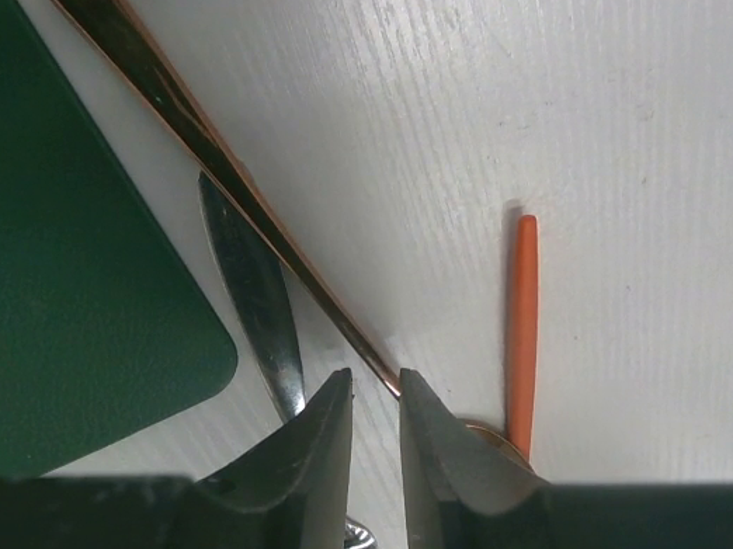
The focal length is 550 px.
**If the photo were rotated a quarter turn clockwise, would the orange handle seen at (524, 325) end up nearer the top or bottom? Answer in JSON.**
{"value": "bottom"}

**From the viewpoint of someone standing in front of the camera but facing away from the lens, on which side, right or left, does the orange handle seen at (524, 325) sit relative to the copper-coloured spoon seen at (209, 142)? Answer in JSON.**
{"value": "right"}

